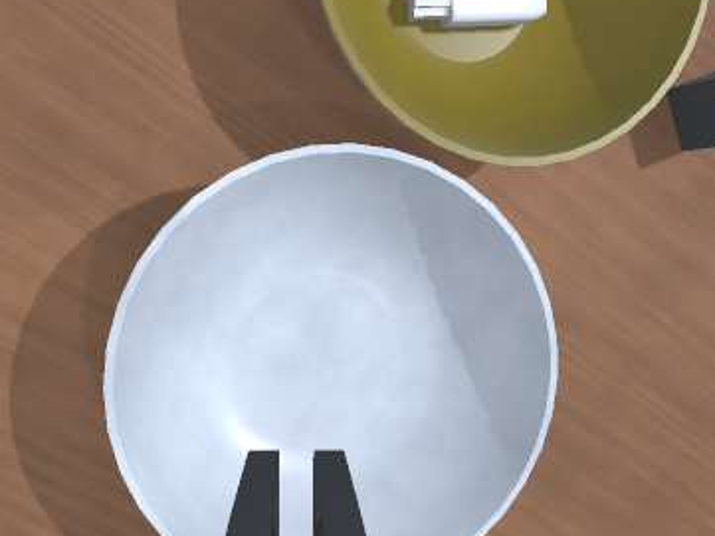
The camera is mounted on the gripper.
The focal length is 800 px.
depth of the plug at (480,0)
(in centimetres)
33 centimetres
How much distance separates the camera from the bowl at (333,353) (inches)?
13 inches
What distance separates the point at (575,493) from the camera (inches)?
15 inches
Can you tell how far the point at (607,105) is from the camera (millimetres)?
322 millimetres
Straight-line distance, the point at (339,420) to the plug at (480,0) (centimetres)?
18 centimetres
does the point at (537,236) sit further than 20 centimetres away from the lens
yes
